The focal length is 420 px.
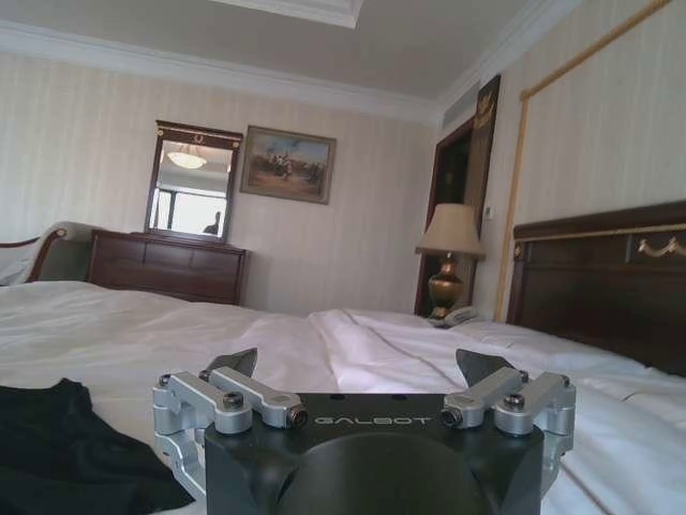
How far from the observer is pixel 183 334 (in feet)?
3.536

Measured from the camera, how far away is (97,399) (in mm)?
611

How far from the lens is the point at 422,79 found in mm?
3474

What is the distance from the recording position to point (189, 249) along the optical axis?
125.88 inches

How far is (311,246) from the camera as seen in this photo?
12.363 ft

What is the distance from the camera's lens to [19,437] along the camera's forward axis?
1.495 ft

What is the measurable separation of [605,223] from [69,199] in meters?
3.840

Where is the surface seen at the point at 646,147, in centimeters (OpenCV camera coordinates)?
(110.2, -40.2, 148.4)

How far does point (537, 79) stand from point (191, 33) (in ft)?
8.266

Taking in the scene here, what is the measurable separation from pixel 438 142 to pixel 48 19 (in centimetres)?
333.0

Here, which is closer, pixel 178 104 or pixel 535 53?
pixel 535 53

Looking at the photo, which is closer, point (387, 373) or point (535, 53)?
point (387, 373)

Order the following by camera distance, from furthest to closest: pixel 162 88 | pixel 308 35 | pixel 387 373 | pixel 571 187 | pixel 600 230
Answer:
1. pixel 162 88
2. pixel 308 35
3. pixel 571 187
4. pixel 600 230
5. pixel 387 373

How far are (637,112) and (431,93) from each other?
7.804 ft

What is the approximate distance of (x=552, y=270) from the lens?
187.0 centimetres

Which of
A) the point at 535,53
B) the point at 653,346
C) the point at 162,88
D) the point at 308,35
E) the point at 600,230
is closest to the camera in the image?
the point at 653,346

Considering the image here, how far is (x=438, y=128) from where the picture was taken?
384.8cm

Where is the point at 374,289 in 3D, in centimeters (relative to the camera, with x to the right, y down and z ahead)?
(33.1, 26.4, 382.7)

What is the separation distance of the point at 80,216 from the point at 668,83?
3938mm

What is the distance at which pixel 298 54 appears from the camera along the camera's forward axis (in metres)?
3.321

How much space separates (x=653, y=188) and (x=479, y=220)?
1327 millimetres

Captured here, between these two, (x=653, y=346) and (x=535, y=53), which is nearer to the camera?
(x=653, y=346)

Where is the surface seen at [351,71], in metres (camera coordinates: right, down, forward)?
(0.108, -1.579, 3.502)
